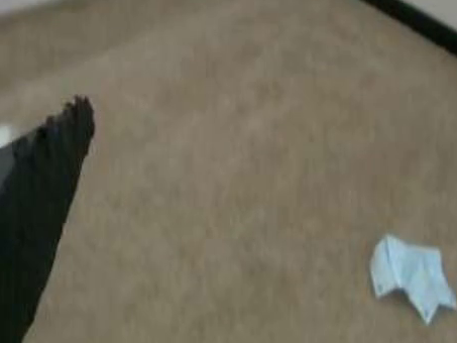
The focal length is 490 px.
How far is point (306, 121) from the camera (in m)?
0.894
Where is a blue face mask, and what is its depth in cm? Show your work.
Location: (413, 274)
Endpoints: (372, 254), (456, 299)
Apparent size = sqrt((456 - 372)^2 + (299 - 254)^2) = 95 px
Actual size ≈ 12.4 cm
Depth = focal length * actual size / apparent size = 490 * 12.4 / 95 = 64.0 cm
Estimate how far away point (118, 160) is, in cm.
69.5
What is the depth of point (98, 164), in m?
0.679
